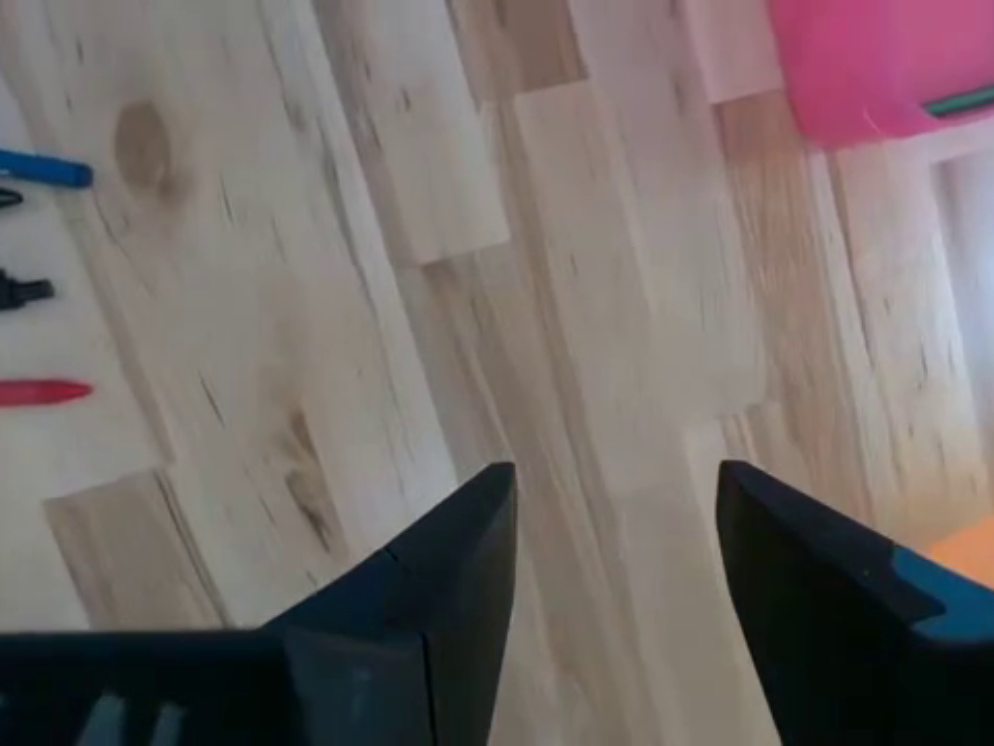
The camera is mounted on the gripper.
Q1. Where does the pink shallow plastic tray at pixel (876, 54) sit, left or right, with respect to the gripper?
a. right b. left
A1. a

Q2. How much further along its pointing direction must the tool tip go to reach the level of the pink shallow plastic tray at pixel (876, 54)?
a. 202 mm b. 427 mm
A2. a

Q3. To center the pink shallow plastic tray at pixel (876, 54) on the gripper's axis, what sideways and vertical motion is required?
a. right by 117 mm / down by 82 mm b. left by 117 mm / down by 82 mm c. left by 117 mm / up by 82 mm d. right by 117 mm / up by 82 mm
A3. d

